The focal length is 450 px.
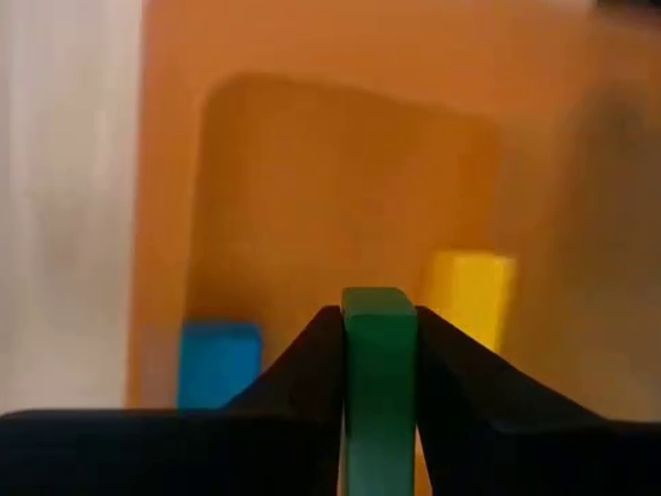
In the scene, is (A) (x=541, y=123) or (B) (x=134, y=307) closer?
(B) (x=134, y=307)

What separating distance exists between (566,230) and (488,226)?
0.04 meters

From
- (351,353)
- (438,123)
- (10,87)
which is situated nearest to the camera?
(351,353)

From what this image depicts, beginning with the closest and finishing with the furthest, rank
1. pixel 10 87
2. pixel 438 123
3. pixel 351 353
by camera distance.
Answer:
pixel 351 353 < pixel 10 87 < pixel 438 123

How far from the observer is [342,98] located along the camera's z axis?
0.14m

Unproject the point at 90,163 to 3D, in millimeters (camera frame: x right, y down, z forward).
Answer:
(-65, -23, 120)

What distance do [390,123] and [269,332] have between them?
78 millimetres

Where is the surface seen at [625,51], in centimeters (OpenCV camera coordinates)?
(10.9, -7.3, 16.6)

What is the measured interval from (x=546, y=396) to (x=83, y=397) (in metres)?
0.12

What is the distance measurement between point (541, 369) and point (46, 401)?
177 millimetres

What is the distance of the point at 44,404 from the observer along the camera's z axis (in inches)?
4.98

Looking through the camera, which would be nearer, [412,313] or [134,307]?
[412,313]

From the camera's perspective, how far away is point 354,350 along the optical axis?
0.270ft

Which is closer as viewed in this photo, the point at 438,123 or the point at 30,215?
the point at 30,215

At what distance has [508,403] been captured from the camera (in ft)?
0.20

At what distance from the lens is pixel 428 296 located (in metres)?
0.16

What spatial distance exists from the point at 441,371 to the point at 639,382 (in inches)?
7.01

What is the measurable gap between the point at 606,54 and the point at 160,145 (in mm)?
159

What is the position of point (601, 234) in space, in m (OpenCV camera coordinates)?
(0.107, -0.005, 0.178)

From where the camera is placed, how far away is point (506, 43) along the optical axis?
151 mm

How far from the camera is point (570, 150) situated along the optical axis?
16.6 cm

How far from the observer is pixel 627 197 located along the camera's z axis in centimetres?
17.9

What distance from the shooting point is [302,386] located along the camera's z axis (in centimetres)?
6.6
